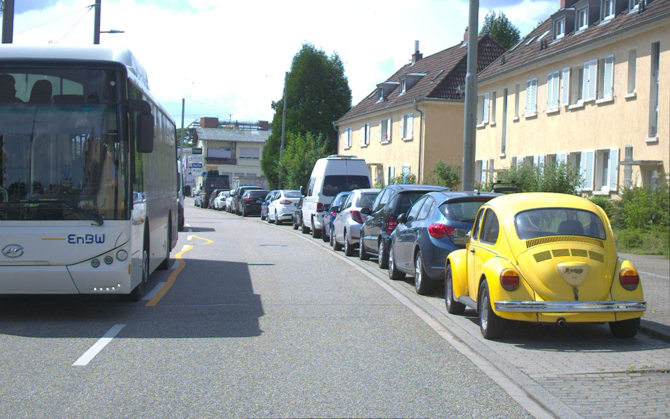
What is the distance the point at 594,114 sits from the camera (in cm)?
3977

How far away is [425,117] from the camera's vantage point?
215ft

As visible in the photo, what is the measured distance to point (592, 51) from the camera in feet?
130

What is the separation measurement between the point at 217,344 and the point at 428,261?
18.5 feet

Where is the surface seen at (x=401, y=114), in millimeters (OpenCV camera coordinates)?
(4100, -5337, 70943)

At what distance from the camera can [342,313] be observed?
14715mm

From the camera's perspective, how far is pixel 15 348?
37.5 ft

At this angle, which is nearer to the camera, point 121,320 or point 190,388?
point 190,388

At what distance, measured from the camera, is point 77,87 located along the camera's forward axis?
1392cm

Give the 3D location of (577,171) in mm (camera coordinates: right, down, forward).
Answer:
(7547, -1017, 36933)

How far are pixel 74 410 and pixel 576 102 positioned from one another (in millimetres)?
35025

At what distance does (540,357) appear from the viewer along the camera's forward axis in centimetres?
1116

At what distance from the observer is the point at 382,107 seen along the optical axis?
256 feet

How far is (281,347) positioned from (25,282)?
12.5 ft

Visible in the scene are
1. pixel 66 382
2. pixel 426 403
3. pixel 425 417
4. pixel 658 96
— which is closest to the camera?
pixel 425 417

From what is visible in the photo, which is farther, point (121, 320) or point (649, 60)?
point (649, 60)

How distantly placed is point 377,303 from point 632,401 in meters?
7.32

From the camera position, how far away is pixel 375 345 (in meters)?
12.0

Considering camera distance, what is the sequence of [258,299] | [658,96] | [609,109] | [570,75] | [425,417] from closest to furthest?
[425,417]
[258,299]
[658,96]
[609,109]
[570,75]

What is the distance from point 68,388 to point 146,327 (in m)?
3.86

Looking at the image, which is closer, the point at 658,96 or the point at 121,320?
the point at 121,320

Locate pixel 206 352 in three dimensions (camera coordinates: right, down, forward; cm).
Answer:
(-118, 136, 1118)

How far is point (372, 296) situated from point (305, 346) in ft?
17.7
